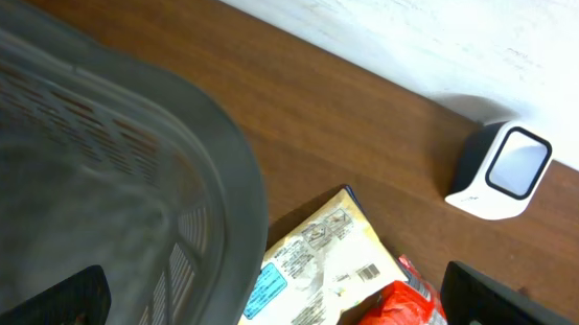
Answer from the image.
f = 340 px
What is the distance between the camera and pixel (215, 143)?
I'd estimate 0.145 m.
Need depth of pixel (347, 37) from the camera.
It's about 0.455 m away.
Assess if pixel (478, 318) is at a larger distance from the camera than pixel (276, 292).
no
